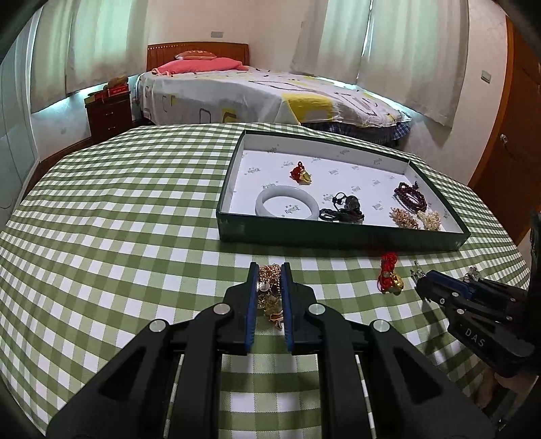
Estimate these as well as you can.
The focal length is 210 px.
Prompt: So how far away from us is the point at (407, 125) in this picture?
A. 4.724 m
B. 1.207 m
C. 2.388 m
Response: B

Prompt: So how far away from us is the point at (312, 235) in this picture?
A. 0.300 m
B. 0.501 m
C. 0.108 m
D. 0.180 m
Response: D

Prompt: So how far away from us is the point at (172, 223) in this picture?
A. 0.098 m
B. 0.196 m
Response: B

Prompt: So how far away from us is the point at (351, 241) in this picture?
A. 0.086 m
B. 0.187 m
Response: B

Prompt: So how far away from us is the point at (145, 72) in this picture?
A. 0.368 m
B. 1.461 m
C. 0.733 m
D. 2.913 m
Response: B

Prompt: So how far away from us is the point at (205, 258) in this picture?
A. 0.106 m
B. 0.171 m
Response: B

